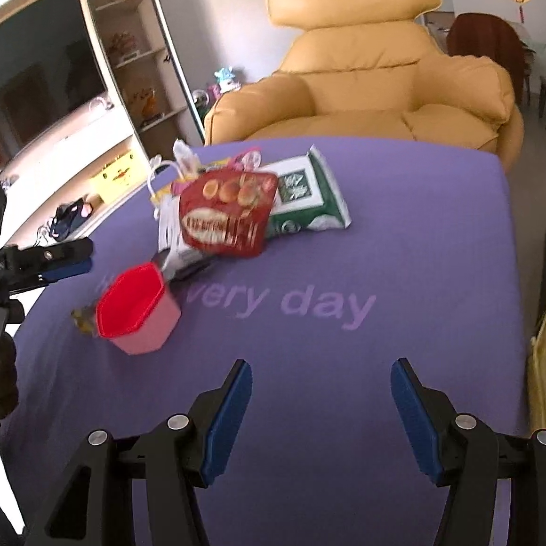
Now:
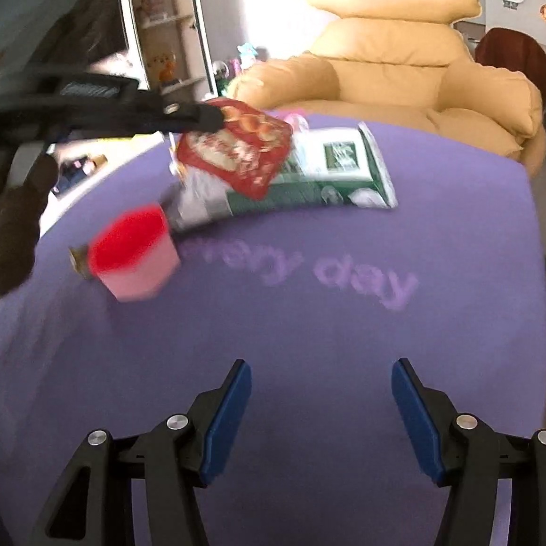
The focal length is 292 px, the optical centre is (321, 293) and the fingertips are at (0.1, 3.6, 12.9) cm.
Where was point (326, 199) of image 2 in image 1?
[285, 230]
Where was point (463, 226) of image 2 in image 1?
[425, 235]
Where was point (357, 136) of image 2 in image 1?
[307, 162]
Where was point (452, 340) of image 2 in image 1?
[411, 356]
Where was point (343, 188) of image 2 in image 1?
[298, 217]
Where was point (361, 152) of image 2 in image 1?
[312, 178]
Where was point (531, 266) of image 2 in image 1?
[499, 266]
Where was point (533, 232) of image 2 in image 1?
[503, 228]
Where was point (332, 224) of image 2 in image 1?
[292, 254]
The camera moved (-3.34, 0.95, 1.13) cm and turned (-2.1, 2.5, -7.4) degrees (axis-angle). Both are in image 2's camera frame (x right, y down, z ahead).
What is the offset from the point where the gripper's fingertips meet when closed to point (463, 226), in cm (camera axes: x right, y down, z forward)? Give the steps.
Same point in image 1: (425, 235)
Lens distortion: too large to triangulate
Estimated depth ≈ 20.5 cm
Right of the camera ≈ 11.1 cm
Down from the camera ≈ -5.2 cm
From the fingertips = (right, down, depth) - fingertips = (11.1, -5.2, 20.5) - (0.1, 3.6, 12.9) = (11.0, -8.8, 7.6) cm
Between the fingers? no
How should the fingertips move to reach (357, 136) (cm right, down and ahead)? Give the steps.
Same point in image 1: (307, 162)
Lens distortion: too large to triangulate
Estimated depth ≈ 21.1 cm
Right of the camera ≈ 2.9 cm
Down from the camera ≈ -12.7 cm
From the fingertips = (right, down, depth) - fingertips = (2.9, -12.7, 21.1) - (0.1, 3.6, 12.9) = (2.8, -16.3, 8.2) cm
Between the fingers? no
